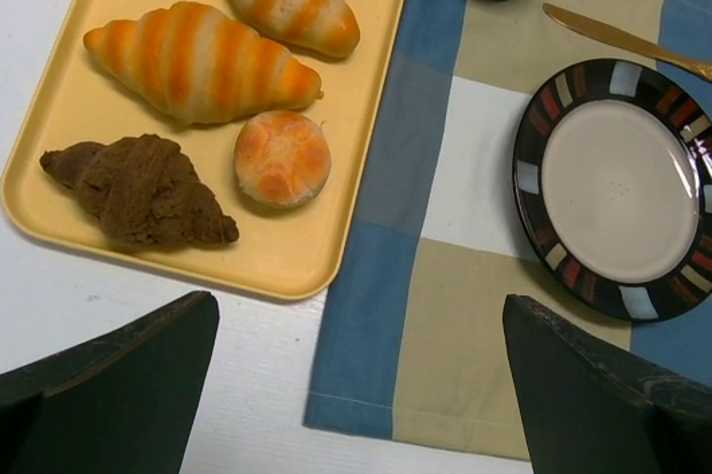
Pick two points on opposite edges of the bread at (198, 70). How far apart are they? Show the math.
Real size: about 7.5 cm
Edge pixels: (173, 116), (228, 18)
Apparent size = sqrt((228 - 173)^2 + (116 - 18)^2) = 112 px
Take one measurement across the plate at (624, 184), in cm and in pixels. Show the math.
Real size: about 22.1 cm
Edge pixels: (575, 64), (675, 315)
Apparent size = sqrt((675 - 575)^2 + (315 - 64)^2) = 270 px
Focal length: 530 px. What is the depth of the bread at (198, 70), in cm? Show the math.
Depth = focal length * real size / apparent size = 530 * 7.5 / 112 = 35.5 cm
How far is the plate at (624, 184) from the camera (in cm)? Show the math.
Depth = focal length * real size / apparent size = 530 * 22.1 / 270 = 43.4 cm
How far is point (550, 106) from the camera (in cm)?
42.9
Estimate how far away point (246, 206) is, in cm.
37.0
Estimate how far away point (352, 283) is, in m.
0.38
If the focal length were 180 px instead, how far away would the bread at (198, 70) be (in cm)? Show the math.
Depth = focal length * real size / apparent size = 180 * 7.5 / 112 = 12.1 cm
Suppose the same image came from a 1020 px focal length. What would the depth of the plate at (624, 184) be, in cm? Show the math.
Depth = focal length * real size / apparent size = 1020 * 22.1 / 270 = 83.5 cm
